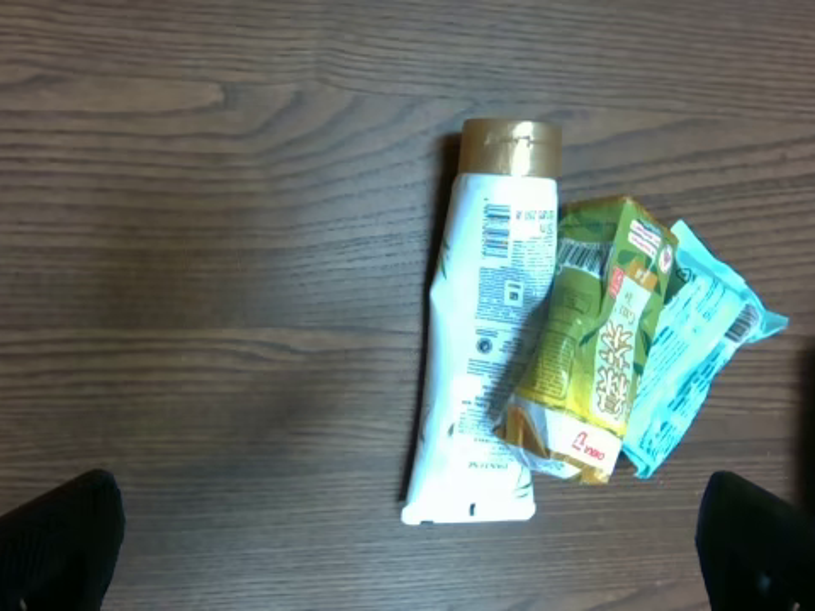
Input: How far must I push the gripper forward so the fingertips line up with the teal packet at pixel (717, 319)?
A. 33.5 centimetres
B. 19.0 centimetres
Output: B
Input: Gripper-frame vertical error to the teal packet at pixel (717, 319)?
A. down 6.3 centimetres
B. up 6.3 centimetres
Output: A
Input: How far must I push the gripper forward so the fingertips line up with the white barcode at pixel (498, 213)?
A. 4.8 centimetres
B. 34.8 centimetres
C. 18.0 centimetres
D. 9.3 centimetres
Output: C
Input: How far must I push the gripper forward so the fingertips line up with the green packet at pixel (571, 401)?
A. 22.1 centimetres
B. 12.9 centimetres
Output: B
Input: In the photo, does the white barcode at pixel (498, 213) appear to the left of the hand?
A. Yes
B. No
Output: B
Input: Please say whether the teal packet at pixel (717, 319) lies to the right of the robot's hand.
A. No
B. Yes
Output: B
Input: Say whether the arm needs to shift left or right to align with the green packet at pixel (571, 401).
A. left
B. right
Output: B
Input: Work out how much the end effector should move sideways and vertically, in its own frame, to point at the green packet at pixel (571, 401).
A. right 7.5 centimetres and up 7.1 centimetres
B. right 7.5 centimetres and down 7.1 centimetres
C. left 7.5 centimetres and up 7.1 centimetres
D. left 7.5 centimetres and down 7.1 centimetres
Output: B
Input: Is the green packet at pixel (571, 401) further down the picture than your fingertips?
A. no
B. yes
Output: A
